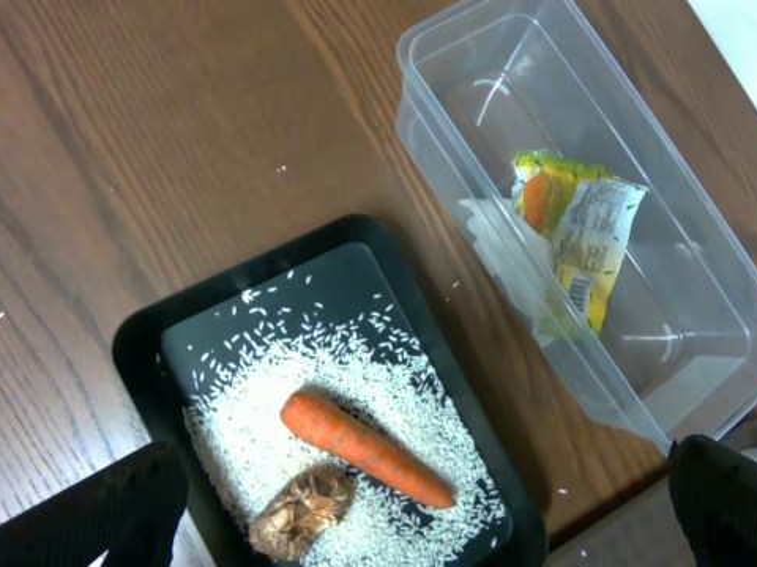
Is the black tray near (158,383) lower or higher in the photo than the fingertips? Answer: higher
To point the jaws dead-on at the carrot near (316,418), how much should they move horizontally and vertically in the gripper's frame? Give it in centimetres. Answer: left: 7.3 cm, then down: 15.2 cm
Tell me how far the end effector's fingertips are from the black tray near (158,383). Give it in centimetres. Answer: around 30.2 cm
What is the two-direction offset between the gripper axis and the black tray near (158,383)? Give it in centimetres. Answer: left: 17.9 cm, then down: 13.5 cm
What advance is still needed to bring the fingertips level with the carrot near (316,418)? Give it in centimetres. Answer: around 18.9 cm
